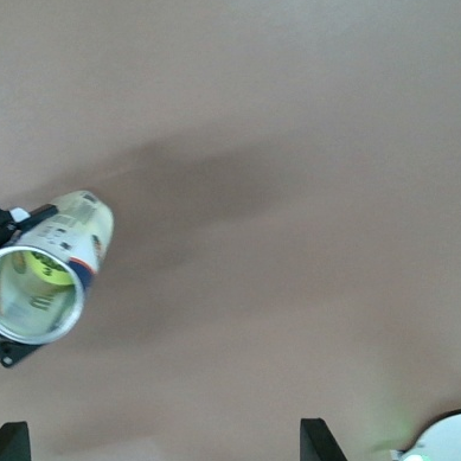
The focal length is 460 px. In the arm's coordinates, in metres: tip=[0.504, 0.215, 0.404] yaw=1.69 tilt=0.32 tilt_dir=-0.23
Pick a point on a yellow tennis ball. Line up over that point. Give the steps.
Yellow tennis ball: at (51, 274)
Going straight down, the gripper lands at: (221, 171)
Error right in the image ≈ -0.136 m
Error up in the image ≈ -0.048 m
Image right, in the arm's axes = (cos(yaw), sin(yaw)) = (cos(1.69), sin(1.69)) = (-0.119, 0.993)
Image up, in the arm's axes = (-sin(yaw), cos(yaw)) = (-0.993, -0.119)
Move = error right * image right + error up * image up = -0.136 * (-0.119, 0.993) + (-0.048) * (-0.993, -0.119) = (0.064, -0.129) m
New position = tip + move = (0.504, 0.215) + (0.064, -0.129) = (0.568, 0.086) m
Length of the move = sqrt(0.064^2 + (-0.129)^2) = 0.144 m
Lined up before the move (within 0.02 m)? 0.144 >= 0.02, so no
